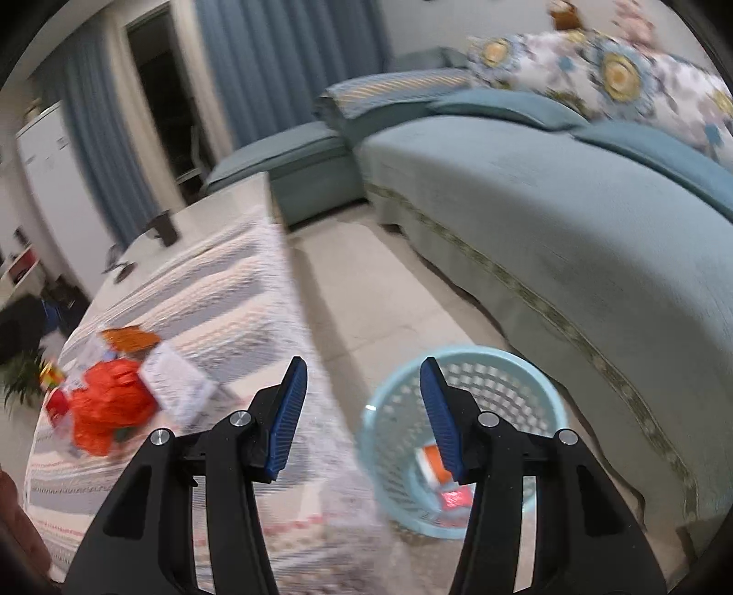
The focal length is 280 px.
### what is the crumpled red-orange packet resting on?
it's resting on the table with the striped cover.

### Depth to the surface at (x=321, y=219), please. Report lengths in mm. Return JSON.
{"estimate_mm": 1447}

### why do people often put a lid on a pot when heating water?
a lid keeps the heat in so the water boils faster.

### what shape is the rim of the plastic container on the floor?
its rim is round.

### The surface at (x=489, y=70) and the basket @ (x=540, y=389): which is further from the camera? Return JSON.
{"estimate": "surface at (x=489, y=70)"}

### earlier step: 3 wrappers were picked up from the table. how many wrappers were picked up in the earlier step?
3 wrappers

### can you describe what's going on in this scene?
a two-fingered black gripper is held in a living room, between a table with a striped cover and a long blue-green sofa. some crumpled packaging sits on the table, and a light blue basket with a couple of items in it is on the floor. blue curtains hang in the background.

